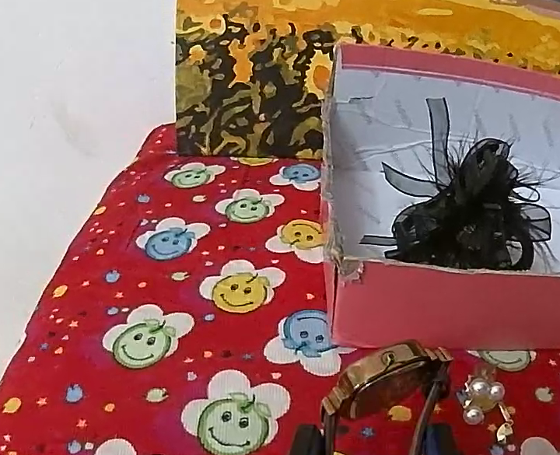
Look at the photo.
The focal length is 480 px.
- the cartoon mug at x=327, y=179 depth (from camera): no cartoon mug in view
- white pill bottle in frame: no
- smiley cloth (x, y): x=143, y=411
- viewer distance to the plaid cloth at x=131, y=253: not in view
- distance from camera to the gold wristwatch: 116mm
- 3D dist point x=204, y=439 to point x=498, y=326: 128mm
- closer one (point x=94, y=341, point x=370, y=361): point x=370, y=361
